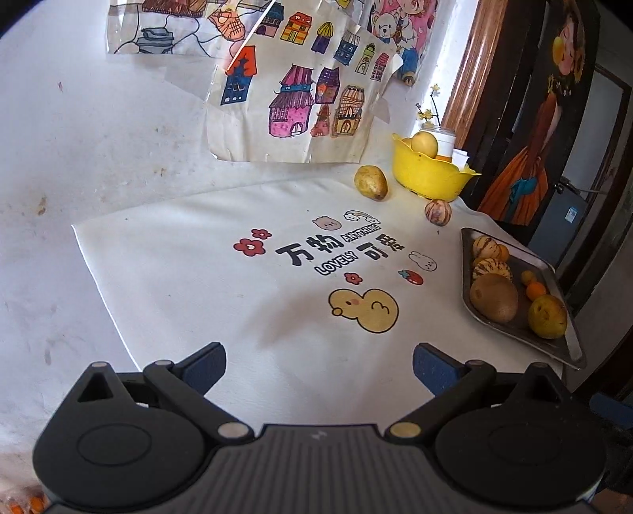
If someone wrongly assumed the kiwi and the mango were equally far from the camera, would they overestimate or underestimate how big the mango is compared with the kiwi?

underestimate

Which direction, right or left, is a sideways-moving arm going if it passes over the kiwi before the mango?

left

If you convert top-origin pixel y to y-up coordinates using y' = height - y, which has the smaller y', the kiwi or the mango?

the kiwi

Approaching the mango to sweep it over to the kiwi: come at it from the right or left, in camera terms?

left

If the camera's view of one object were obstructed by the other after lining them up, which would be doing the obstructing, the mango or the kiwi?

the kiwi

